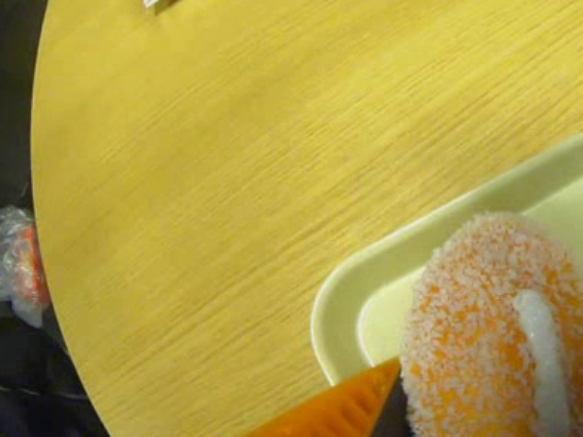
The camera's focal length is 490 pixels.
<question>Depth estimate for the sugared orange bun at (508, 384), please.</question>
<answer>approximately 94 mm</answer>
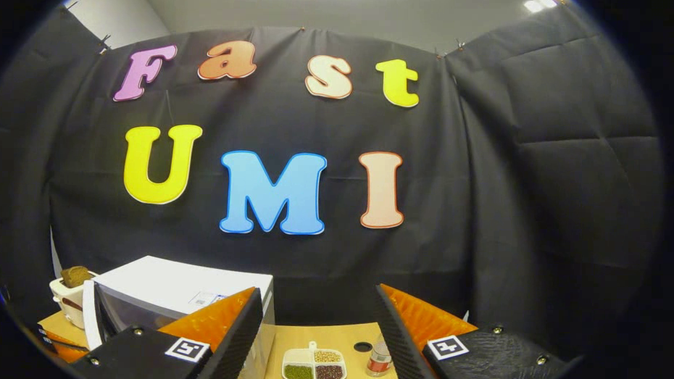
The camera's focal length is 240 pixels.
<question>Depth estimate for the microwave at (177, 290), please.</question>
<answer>approximately 351 mm</answer>
